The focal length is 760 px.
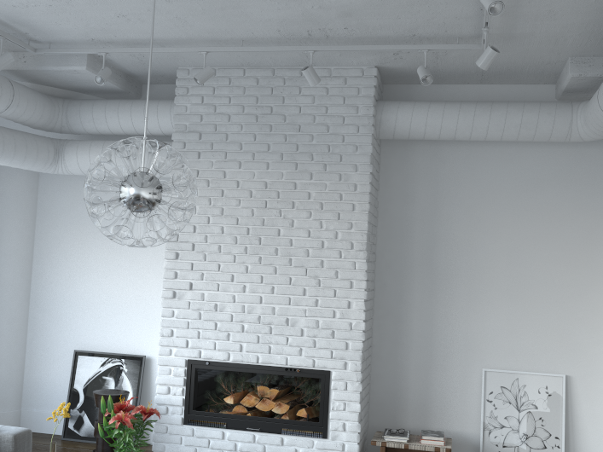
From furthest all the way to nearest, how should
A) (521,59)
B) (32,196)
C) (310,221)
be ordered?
1. (32,196)
2. (310,221)
3. (521,59)

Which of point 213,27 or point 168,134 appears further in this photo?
point 168,134

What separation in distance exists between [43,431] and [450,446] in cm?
367

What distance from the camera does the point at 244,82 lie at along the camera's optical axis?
20.0ft

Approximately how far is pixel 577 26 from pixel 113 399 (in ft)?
14.0

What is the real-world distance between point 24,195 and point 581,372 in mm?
5064

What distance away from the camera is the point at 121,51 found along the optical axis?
5582 millimetres

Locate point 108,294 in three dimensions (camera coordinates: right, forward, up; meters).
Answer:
(-1.75, 6.87, -0.62)

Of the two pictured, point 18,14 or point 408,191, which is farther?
point 408,191

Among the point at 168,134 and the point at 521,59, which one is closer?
the point at 521,59

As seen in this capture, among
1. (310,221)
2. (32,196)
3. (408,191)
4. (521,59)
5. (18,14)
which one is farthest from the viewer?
(32,196)

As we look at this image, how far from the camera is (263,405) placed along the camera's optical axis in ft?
19.4

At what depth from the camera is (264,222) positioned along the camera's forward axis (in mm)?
6001

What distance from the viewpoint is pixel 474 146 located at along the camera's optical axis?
6287 mm

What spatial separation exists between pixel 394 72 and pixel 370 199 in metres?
1.08

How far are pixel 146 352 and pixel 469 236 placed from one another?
300cm

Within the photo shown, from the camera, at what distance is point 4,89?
5.77 m

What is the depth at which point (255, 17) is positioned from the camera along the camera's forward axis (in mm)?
4893

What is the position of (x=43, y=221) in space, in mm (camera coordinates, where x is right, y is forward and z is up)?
(-2411, 7056, 44)

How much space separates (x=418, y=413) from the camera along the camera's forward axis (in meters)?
6.24

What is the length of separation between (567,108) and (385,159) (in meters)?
1.52

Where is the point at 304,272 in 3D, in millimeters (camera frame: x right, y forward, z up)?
(20, 5907, -362)

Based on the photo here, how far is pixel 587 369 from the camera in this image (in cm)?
600
